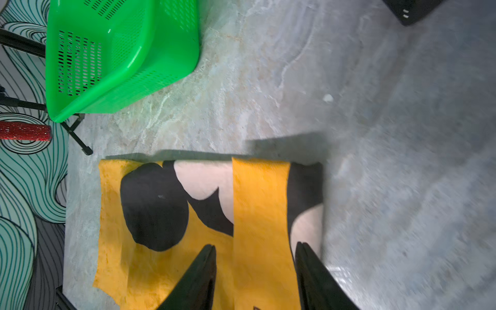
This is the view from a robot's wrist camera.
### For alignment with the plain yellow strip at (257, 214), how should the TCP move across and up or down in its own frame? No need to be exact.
Shift 1 cm right and 4 cm down.

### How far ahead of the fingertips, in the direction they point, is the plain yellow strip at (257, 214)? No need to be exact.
7 cm in the pointing direction.

